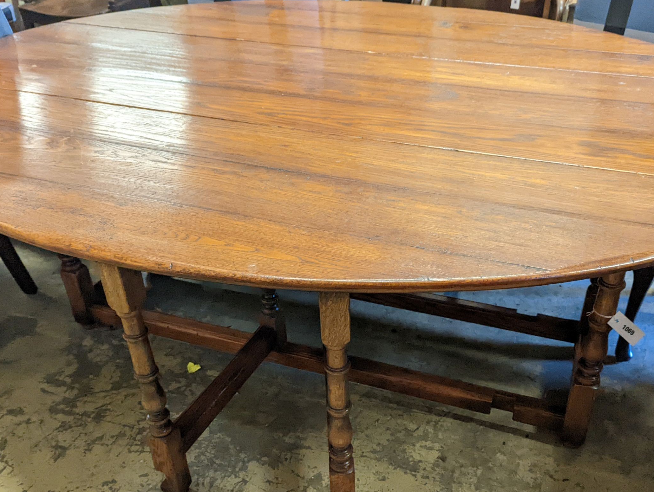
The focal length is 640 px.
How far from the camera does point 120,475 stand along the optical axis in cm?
138

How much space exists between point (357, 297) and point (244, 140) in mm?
822

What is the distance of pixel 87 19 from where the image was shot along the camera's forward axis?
1.82 meters

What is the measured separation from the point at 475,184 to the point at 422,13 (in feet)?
3.41

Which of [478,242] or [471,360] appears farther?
[471,360]

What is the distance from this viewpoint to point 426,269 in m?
0.76

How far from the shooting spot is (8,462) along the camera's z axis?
1.43 meters

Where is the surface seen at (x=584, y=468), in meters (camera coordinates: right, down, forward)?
(0.56, 0.49, 1.35)

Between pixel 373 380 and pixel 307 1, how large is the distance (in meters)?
1.17

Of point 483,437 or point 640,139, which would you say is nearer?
point 640,139

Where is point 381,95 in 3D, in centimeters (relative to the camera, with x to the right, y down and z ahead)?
(11, -29, 127)

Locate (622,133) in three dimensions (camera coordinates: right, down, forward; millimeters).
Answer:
(497, -189, 1075)

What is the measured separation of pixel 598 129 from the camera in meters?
1.09

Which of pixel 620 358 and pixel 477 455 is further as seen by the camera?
pixel 620 358

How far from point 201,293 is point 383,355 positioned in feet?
2.04

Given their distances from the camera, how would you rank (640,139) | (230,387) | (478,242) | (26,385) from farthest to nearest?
1. (26,385)
2. (230,387)
3. (640,139)
4. (478,242)

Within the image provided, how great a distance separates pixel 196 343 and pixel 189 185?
713 mm

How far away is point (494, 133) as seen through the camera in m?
1.10

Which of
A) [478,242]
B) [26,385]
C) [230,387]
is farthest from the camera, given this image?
[26,385]

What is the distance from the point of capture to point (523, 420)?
137cm

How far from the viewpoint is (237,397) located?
1.59 metres

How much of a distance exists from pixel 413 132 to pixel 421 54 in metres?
0.46

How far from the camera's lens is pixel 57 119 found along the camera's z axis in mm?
1185
